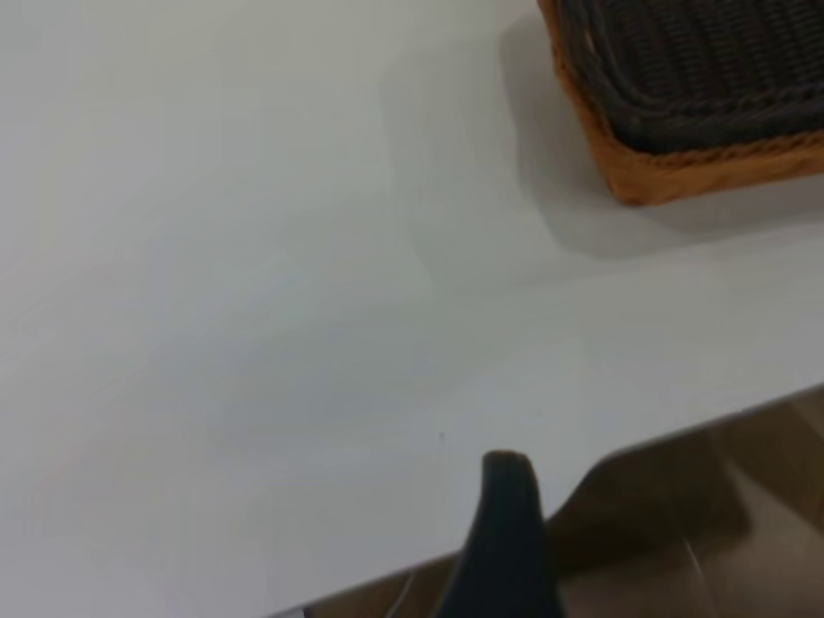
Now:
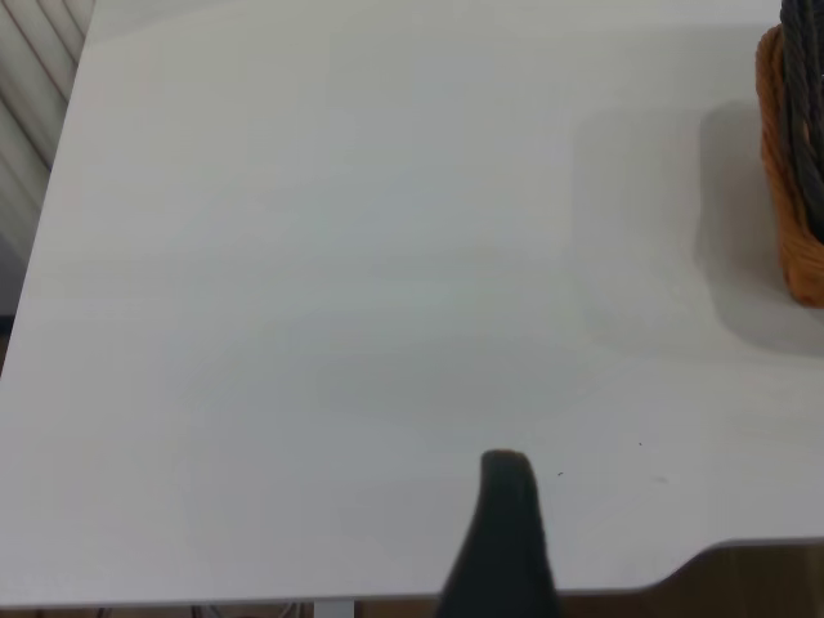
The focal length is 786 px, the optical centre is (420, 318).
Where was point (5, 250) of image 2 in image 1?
out of view
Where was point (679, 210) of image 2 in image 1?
[494, 141]
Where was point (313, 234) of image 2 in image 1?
[127, 254]
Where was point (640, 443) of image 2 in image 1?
[510, 382]
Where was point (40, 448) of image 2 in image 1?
out of view
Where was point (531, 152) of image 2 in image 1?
[336, 113]
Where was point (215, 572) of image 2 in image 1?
out of view
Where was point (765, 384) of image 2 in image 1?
[611, 293]
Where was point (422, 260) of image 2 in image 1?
[252, 253]
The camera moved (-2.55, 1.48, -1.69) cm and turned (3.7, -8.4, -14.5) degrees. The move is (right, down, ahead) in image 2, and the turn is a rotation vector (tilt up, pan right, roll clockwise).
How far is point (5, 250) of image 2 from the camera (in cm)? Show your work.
Match in image 1: out of view, so can't triangulate
Estimated depth: about 72.1 cm
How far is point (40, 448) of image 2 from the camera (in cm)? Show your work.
Match in image 1: out of view, so can't triangulate
Estimated depth: about 49.5 cm
